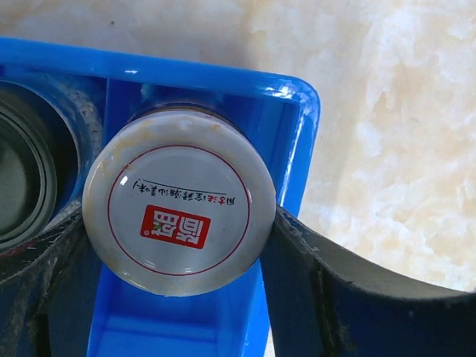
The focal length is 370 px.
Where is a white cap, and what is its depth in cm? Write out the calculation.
Position in the image: (179, 192)
Endpoints: (112, 271), (245, 138)
Size in the image = √((245 - 112)² + (271 - 138)²) = 188 px
True size ≈ 6.1 cm
Depth = focal length × true size / size in the image = 370 × 6.1 / 188 = 12.0 cm
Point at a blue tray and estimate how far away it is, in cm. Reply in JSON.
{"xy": [212, 323], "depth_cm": 27.1}
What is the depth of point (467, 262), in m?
0.26
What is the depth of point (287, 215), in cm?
12.1
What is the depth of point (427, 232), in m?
0.26
